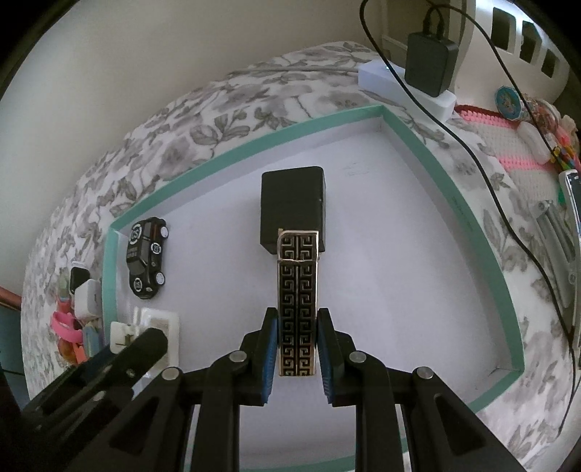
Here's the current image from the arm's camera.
[INFO] the surface at (201, 288) to the lighter at (298, 301) straight line: 86 millimetres
[INFO] the surface at (289, 406) depth value: 120 millimetres
[INFO] direct distance the surface at (289, 406)–the surface at (146, 119): 500 millimetres
[INFO] the surface at (146, 119) behind the surface at (212, 177) (depth): 129 millimetres
[INFO] the lighter at (298, 301) z distance from camera: 112 millimetres
